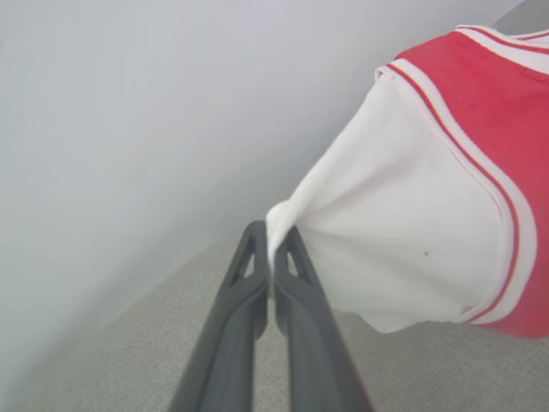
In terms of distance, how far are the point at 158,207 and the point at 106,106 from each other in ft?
0.466

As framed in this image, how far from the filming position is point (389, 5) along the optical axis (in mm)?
518

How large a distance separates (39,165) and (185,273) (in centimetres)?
19.7

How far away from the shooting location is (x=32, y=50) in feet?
1.175

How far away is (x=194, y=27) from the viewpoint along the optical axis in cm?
41.6

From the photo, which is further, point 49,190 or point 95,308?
point 95,308

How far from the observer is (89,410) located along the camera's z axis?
31.6 centimetres

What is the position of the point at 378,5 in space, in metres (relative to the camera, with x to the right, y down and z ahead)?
(0.153, -0.297, 0.509)

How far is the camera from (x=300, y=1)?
45.4 cm

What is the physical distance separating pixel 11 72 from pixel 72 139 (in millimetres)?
87

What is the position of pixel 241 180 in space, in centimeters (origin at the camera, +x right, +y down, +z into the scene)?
(-5.4, -4.1, 55.6)

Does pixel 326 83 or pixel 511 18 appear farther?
pixel 511 18

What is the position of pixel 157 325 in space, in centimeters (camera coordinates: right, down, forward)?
(-11.6, 11.9, 34.8)

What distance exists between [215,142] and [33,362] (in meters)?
0.366

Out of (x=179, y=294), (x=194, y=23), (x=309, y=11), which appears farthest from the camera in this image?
(x=309, y=11)

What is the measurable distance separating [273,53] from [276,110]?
0.086 meters

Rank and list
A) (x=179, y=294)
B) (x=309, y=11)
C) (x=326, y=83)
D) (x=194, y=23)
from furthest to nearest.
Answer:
(x=326, y=83)
(x=309, y=11)
(x=194, y=23)
(x=179, y=294)

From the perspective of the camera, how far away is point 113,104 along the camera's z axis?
0.425 meters

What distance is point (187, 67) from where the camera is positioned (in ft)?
1.447

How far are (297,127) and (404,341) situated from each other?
15.58 inches

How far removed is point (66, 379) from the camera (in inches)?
13.64

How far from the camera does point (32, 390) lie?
355 millimetres

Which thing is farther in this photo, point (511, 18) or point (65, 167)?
point (511, 18)
